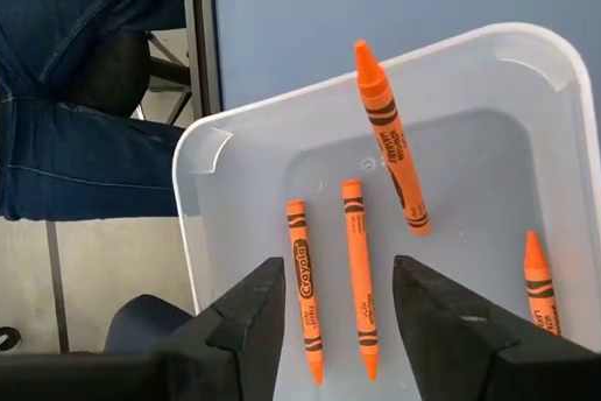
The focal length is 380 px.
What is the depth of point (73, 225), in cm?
157.8
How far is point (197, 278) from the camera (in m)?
0.136
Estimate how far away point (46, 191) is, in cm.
57.9
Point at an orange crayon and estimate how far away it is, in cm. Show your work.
Location: (352, 185)
Edges: (350, 181), (372, 379)
Apparent size = sqrt((372 - 350)^2 + (379 - 181)^2) = 199 px
Actual size ≈ 9.2 cm
Distance from the camera = focal length * actual size / apparent size = 380 * 9.2 / 199 = 17.6 cm
